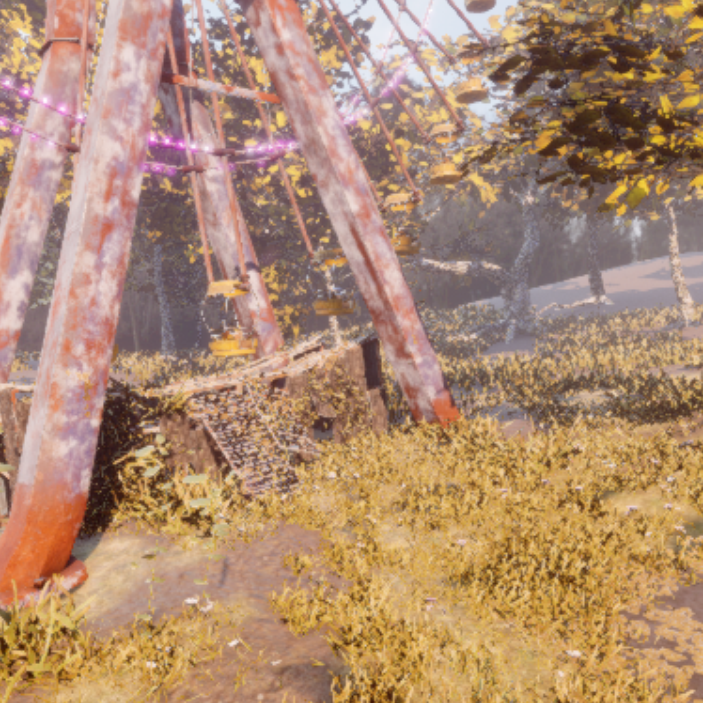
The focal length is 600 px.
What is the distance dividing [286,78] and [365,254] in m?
6.23

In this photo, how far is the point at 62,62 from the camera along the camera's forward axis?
63.4 ft

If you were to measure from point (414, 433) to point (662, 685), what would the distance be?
45.7 ft

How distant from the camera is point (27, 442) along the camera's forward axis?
1251 centimetres

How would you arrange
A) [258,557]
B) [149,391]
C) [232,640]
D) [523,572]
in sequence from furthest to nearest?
[149,391] → [258,557] → [523,572] → [232,640]

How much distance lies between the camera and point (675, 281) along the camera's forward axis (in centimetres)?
5661

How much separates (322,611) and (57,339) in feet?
26.5

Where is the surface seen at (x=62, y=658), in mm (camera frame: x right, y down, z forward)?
(-4214, 4475, 8173)

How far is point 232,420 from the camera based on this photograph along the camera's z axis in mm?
17571

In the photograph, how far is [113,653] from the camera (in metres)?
8.22

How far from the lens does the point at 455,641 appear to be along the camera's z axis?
9.11m

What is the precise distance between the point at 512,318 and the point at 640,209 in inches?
673

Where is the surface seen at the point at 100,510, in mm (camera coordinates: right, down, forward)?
(-6778, 4267, 15260)

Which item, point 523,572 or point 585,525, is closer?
point 523,572

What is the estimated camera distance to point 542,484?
16475 millimetres

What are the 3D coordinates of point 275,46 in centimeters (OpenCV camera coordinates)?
(-254, -970, 1901)

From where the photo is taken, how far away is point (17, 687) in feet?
25.1

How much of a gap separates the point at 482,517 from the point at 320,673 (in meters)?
6.66

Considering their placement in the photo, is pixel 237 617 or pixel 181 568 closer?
pixel 237 617

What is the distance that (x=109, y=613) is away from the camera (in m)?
10.7

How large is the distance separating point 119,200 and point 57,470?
6.47 metres

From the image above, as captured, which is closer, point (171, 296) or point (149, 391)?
point (149, 391)

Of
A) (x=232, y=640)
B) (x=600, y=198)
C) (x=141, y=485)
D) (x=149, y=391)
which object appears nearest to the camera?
(x=232, y=640)
